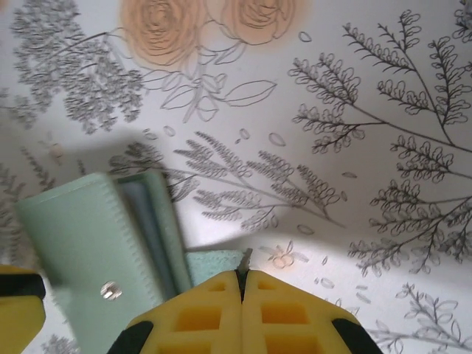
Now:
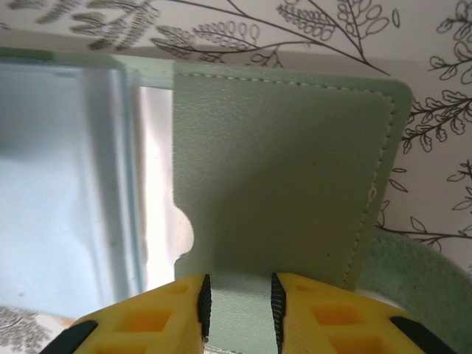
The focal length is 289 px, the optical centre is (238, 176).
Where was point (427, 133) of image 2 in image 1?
[376, 264]
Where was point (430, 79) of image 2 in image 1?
[371, 231]
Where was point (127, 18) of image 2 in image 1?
[179, 184]
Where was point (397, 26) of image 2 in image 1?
[346, 200]
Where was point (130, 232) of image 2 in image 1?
hidden
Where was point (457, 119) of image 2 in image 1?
[394, 257]
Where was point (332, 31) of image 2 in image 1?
[306, 200]
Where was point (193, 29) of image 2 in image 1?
[220, 193]
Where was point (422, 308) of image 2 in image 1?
out of view
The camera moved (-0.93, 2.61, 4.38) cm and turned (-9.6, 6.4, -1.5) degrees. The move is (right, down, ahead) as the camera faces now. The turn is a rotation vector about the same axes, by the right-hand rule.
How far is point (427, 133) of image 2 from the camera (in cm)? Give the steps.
Match in image 1: (376, 264)
Lens distortion: small
Corrected for the turn = (376, 264) rotated by (9.6, -6.4, 1.5) degrees = (333, 213)
Parallax in x = 333 - 427 = -94 px
Pixels from centre = 333 - 238 = 95 px
Depth = (focal length × move right - pixels from centre × move ahead) / parallax = (289 × (-0.93) - 95 × 4.38) / (-94) = (-268.77 - 416.1) / (-94) = -684.87 / (-94) = 7.3 cm
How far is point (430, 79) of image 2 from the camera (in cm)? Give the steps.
Match in image 1: (371, 231)
Lens distortion: small
Corrected for the turn = (371, 231) rotated by (9.6, -6.4, 1.5) degrees = (331, 183)
Parallax in y = 183 - 79 = 104 px
Pixels from centre = 183 - 176 = 7 px
Depth = (focal length × move down - pixels from centre × move ahead) / parallax = (289 × 2.61 - 7 × 4.38) / 104 = (754.29 - 30.66) / 104 = 723.63 / 104 = 7.0 cm
